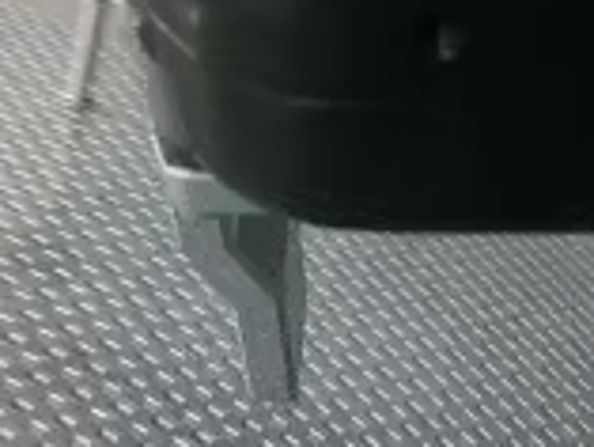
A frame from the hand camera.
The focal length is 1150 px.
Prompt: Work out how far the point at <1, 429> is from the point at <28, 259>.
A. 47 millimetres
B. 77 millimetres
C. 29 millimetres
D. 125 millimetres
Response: D. 125 millimetres

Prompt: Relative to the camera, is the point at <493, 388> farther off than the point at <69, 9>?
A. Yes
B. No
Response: B. No

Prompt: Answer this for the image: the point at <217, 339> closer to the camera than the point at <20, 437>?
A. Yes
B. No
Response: B. No

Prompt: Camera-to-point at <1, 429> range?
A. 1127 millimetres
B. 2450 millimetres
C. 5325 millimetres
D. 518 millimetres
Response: D. 518 millimetres

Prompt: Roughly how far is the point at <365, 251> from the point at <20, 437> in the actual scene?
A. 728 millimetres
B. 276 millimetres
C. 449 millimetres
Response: B. 276 millimetres

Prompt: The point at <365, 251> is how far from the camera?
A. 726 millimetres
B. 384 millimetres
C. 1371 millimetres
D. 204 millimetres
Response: A. 726 millimetres

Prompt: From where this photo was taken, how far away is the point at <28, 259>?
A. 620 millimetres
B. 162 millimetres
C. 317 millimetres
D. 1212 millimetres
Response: A. 620 millimetres

